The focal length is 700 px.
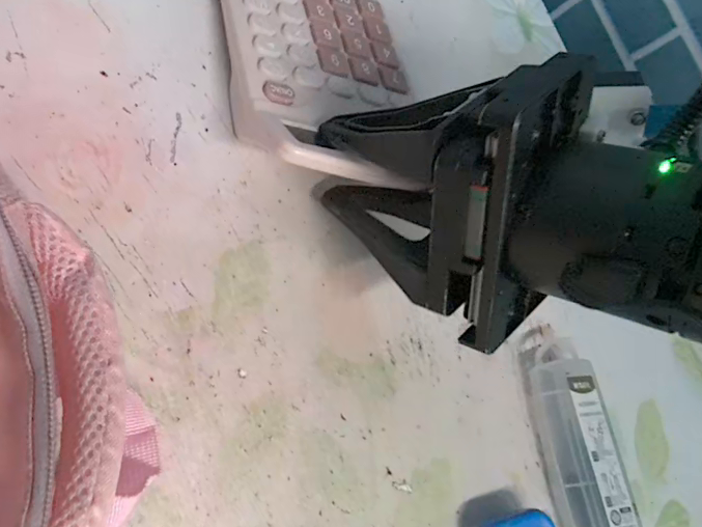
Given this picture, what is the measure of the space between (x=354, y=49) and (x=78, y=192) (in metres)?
0.194

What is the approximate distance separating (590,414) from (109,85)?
1.035ft

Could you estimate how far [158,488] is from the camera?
0.277 m

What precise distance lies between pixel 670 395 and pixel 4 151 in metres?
0.462

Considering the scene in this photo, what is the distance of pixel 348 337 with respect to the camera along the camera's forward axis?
37.8cm

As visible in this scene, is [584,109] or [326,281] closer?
[584,109]

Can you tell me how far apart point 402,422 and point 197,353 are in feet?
0.402

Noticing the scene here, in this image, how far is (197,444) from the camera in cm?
29.6

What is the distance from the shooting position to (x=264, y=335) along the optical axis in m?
0.340

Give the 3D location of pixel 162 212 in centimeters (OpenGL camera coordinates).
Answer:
(-8.8, 2.2, -32.1)

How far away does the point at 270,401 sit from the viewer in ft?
1.083

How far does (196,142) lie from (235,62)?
49mm

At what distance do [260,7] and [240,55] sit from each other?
0.039 meters

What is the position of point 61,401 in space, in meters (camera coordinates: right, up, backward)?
(-0.089, -0.041, -0.202)

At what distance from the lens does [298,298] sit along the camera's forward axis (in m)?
0.362

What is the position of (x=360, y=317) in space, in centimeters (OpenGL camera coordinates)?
(0.0, -2.8, -38.8)

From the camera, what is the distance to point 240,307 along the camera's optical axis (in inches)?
13.19

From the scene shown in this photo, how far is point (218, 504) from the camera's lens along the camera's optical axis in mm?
294

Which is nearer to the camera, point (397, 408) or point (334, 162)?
point (334, 162)

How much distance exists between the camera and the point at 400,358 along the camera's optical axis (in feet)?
1.304
